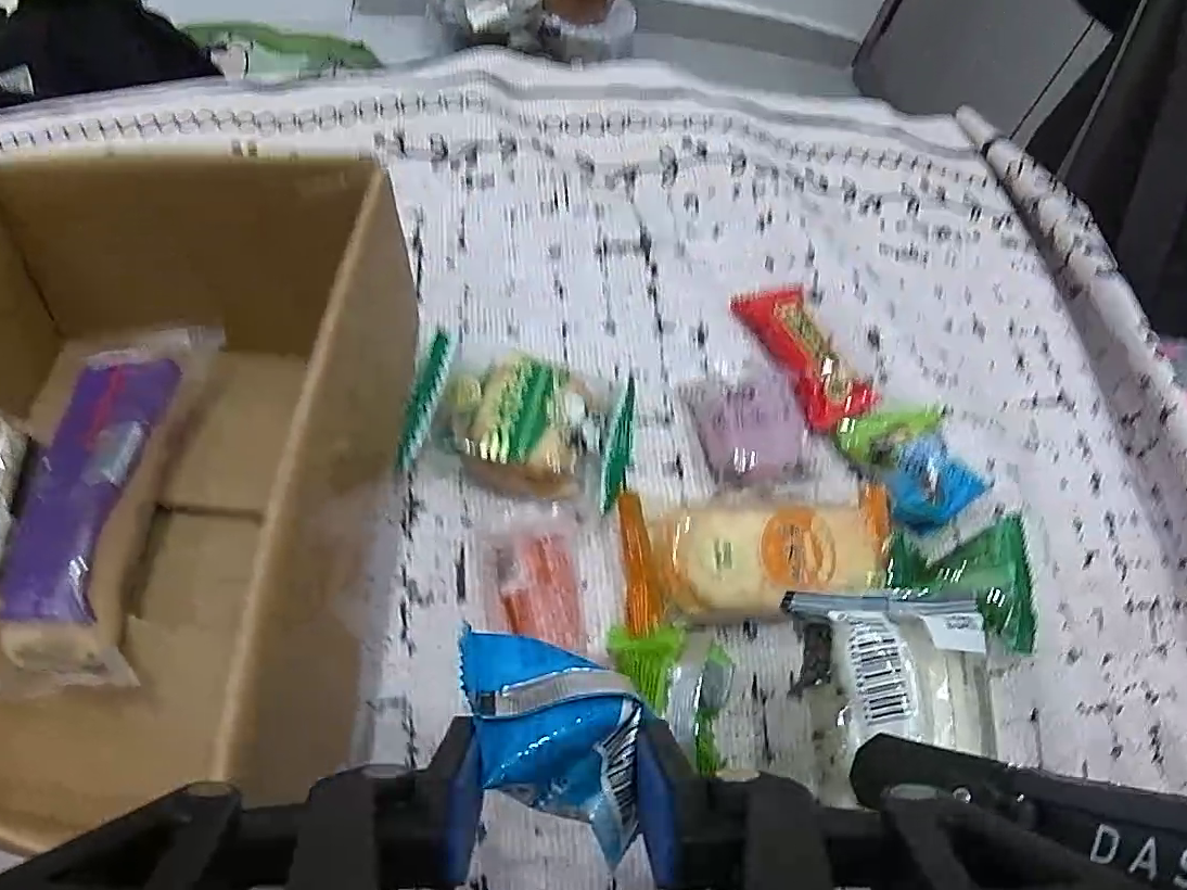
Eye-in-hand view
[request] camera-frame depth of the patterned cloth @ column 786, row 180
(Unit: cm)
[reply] 37.1
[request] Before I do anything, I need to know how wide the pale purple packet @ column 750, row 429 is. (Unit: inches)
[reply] 1.7
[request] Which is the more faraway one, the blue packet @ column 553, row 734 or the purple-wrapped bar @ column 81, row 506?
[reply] purple-wrapped bar
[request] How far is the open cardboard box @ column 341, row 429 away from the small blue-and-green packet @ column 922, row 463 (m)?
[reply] 0.216
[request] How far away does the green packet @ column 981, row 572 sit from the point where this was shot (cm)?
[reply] 27.5
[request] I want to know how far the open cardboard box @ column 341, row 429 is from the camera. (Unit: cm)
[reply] 20.0
